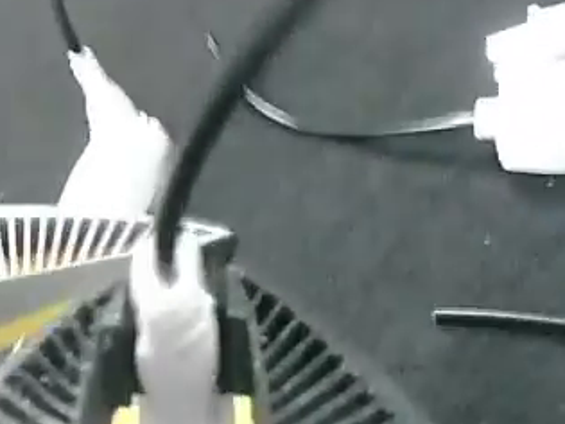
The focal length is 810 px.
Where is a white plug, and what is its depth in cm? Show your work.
Pixel: (187, 417)
Edges: (134, 350), (220, 343)
Size in the image = √((220 − 134)² + (350 − 343)²) = 86 px
Actual size ≈ 1.3 cm
Distance from the camera = focal length × actual size / size in the image = 810 × 1.3 / 86 = 12.2 cm
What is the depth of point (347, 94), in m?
0.315
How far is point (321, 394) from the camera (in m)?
0.103
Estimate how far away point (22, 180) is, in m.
0.373
